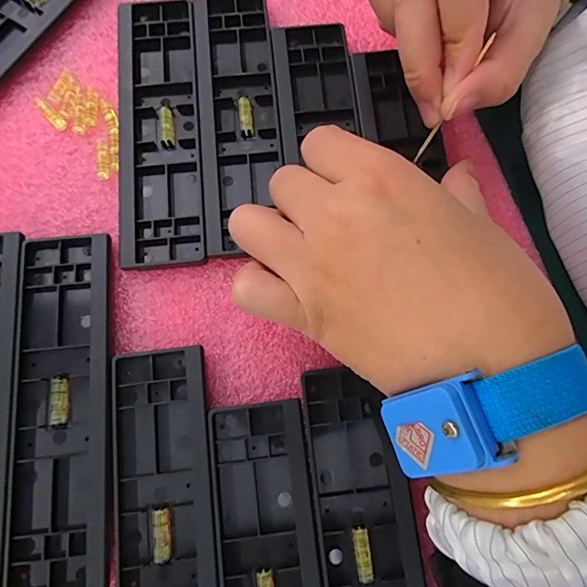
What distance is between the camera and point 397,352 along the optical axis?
0.146 metres

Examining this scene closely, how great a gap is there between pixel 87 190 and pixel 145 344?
0.091 meters

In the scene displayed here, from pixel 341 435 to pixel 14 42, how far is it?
28.0 cm

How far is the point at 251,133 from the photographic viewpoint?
23.7cm

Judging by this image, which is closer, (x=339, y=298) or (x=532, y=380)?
(x=532, y=380)

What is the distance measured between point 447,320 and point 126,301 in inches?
6.15

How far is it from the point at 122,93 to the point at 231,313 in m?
0.135

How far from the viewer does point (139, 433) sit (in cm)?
19.7

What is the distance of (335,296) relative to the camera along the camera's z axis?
0.159 m

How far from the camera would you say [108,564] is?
0.183 metres

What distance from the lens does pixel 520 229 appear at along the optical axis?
0.222 meters

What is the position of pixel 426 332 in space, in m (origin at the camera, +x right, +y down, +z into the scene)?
(0.044, 0.013, 0.139)

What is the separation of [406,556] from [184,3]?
1.015 ft

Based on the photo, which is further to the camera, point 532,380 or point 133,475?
point 133,475

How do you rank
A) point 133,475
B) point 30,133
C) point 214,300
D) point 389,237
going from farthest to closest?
point 30,133 > point 214,300 > point 133,475 > point 389,237

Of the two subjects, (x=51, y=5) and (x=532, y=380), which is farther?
(x=51, y=5)

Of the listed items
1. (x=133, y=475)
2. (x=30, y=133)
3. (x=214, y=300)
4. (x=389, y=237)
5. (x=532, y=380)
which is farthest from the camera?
(x=30, y=133)

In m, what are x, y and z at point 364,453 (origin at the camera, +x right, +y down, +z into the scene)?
(0.032, 0.072, 0.191)

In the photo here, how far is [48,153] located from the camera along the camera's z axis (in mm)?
240

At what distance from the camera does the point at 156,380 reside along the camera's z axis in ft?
0.665

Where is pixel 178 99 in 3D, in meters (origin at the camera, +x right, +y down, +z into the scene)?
(-0.064, -0.108, 0.244)

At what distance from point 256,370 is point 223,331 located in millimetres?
25

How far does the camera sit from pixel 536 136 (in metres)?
0.217
